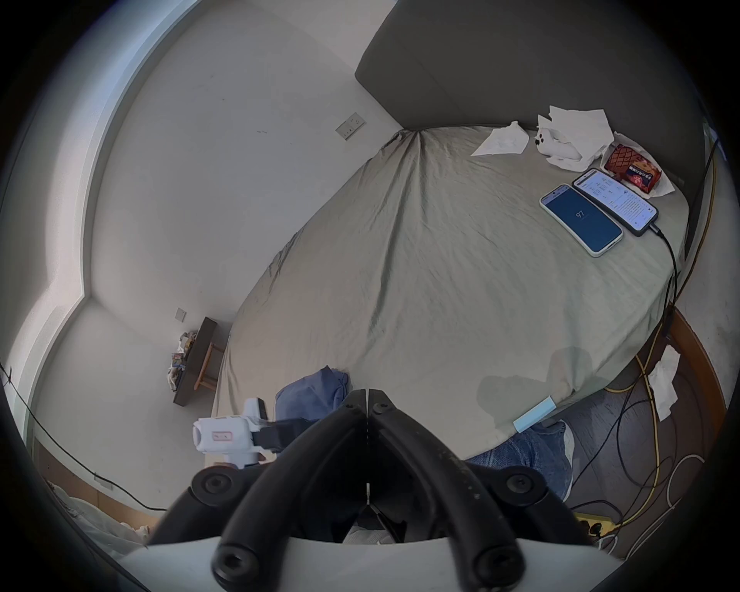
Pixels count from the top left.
- Is point (x=352, y=333) farther from the camera than point (x=266, y=259)? Yes or no?
- No
- is point (x=312, y=167) behind point (x=442, y=133) depth-wise
Yes or no?
- Yes
- Give me the direct distance from point (x=267, y=241) to point (x=423, y=337). Give it in m.
- About 1.47 m
- What's the camera's distance to point (x=267, y=241)? Give it in m.
- About 1.45 m
- Compute the depth of point (x=253, y=305) in camera coordinates. Give it in m.
- About 1.34 m
- Using depth, how far is point (x=442, y=133) from point (x=352, y=333)? Give it in m.
- About 0.86 m
- Can you estimate how far point (x=266, y=259) is from point (x=312, y=167)? Give it in m.
- About 0.76 m
